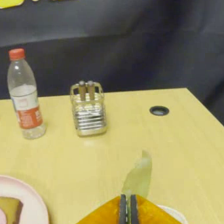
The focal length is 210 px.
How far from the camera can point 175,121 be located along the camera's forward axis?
1.713ft

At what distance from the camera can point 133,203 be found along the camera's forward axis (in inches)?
4.99

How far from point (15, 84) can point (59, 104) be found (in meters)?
0.229

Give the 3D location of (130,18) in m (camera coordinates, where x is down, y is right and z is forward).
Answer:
(-0.384, 0.059, 0.688)

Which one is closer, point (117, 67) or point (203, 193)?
point (203, 193)

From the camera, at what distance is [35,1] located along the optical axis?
0.620m

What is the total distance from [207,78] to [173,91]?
0.730ft

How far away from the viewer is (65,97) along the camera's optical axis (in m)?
0.666

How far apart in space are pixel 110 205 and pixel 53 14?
0.732 metres

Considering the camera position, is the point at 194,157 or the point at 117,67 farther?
the point at 117,67

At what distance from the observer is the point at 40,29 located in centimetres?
67.3

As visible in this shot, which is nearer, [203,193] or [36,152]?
[203,193]

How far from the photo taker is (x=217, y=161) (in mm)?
373

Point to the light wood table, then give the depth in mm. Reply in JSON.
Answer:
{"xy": [210, 172], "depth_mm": 348}

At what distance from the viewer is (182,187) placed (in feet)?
1.064

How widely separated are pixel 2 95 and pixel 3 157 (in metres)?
0.452

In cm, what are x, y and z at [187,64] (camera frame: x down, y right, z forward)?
(-21.8, 29.9, 78.5)

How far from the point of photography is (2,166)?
1.233 feet

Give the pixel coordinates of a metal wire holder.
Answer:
(88,109)
